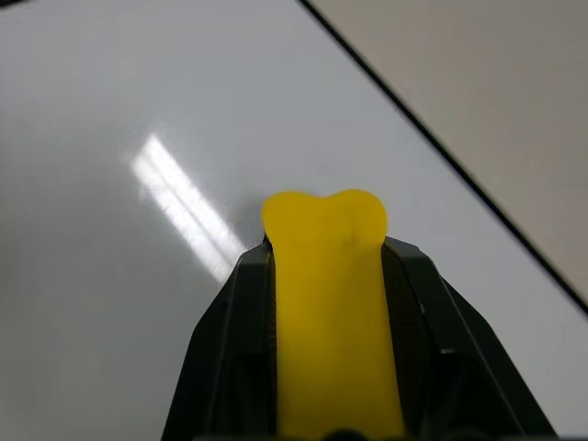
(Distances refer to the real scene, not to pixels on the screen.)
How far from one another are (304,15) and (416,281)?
0.404 ft

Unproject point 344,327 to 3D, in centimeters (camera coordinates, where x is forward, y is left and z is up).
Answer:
(8.0, -1.2, -2.4)

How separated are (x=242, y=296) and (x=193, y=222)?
0.056 m

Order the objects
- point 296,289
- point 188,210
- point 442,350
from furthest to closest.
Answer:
point 188,210
point 296,289
point 442,350

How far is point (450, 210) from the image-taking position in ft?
0.401

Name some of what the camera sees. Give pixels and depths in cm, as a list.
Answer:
- eraser (327, 277): 8.7 cm

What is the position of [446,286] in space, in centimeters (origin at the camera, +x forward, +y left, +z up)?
(7.3, -3.2, -1.3)

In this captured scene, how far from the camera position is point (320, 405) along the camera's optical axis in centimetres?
7.2

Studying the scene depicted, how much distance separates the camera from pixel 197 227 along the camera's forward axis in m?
0.119

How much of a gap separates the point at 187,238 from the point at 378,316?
0.066 m

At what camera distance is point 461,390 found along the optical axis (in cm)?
6.2

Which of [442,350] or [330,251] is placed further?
[330,251]

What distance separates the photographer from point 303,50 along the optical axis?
0.465 ft

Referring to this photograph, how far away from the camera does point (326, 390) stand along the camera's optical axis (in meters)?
0.073

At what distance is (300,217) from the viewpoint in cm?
9.5

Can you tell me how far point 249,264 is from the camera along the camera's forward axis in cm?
8.1

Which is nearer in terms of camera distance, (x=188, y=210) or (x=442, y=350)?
(x=442, y=350)

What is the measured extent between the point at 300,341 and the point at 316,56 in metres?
0.111
